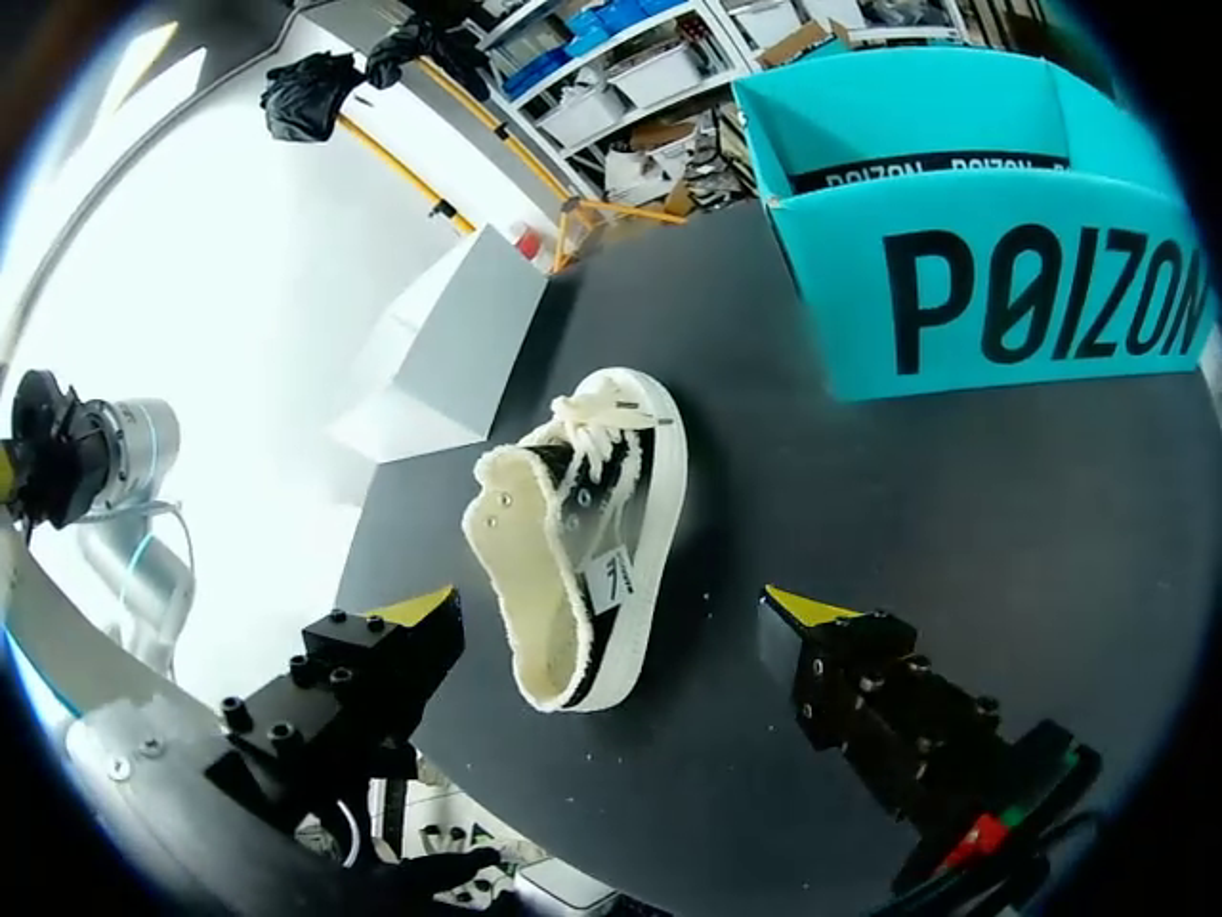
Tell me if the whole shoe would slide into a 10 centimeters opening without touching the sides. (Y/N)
N
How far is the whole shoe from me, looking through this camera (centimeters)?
Close to 21.6 centimeters.
